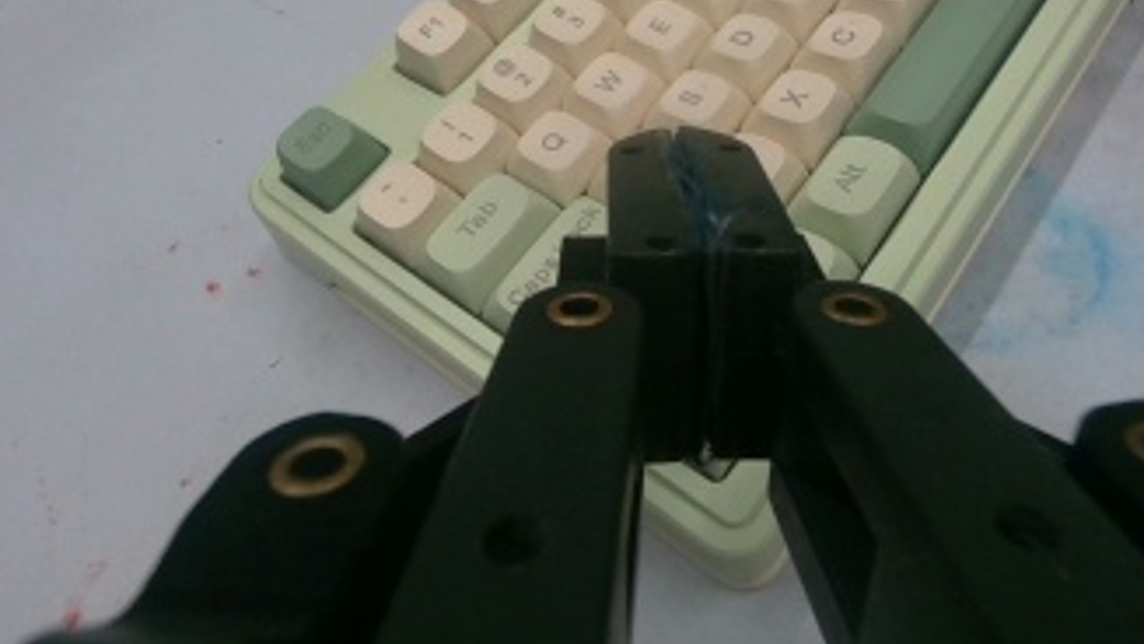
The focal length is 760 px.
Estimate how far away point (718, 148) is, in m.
0.109
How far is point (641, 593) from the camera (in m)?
0.137
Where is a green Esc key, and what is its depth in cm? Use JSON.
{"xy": [327, 152], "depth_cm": 16.4}
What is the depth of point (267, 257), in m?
0.203
